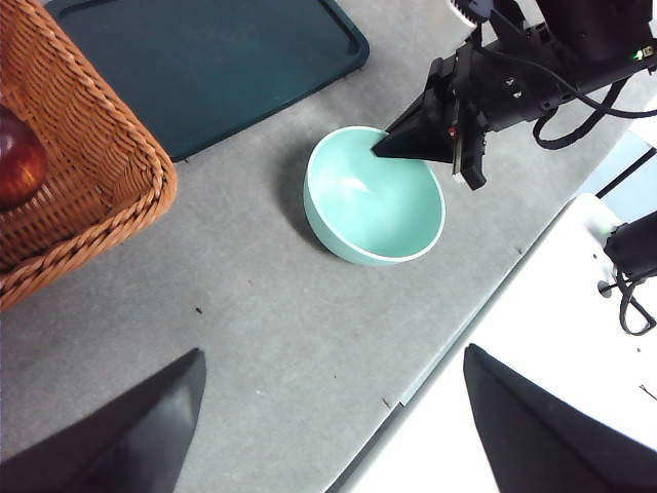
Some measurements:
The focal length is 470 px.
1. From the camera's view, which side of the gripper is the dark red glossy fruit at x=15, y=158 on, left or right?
left
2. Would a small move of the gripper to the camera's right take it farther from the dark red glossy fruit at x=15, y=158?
yes
